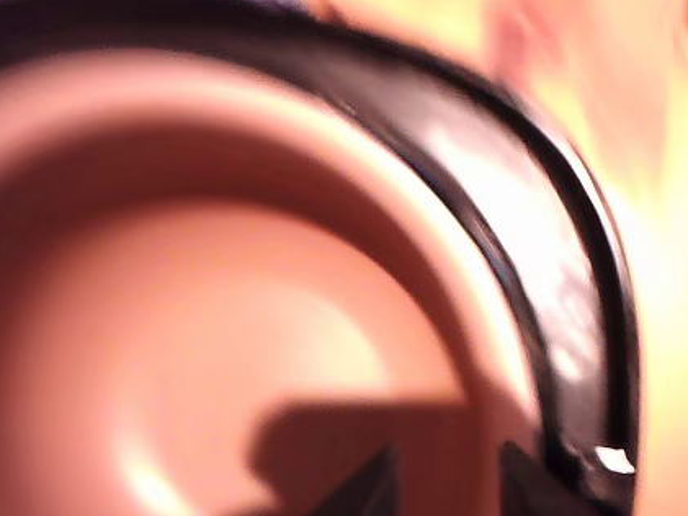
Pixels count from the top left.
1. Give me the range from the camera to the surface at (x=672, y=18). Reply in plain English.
Relative to the camera, the surface at (x=672, y=18) sits at a depth of 37.5 centimeters.
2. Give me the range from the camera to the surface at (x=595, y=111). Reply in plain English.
Relative to the camera, the surface at (x=595, y=111) sits at a depth of 37.4 centimeters.
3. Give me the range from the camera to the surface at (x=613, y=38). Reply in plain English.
Relative to the camera, the surface at (x=613, y=38) sits at a depth of 37.8 centimeters.
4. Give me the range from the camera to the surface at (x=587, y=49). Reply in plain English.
Relative to the camera, the surface at (x=587, y=49) sits at a depth of 37.9 centimeters.
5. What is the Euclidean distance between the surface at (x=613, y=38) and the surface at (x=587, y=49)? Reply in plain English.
The real-world distance between the surface at (x=613, y=38) and the surface at (x=587, y=49) is approximately 1.5 centimeters.
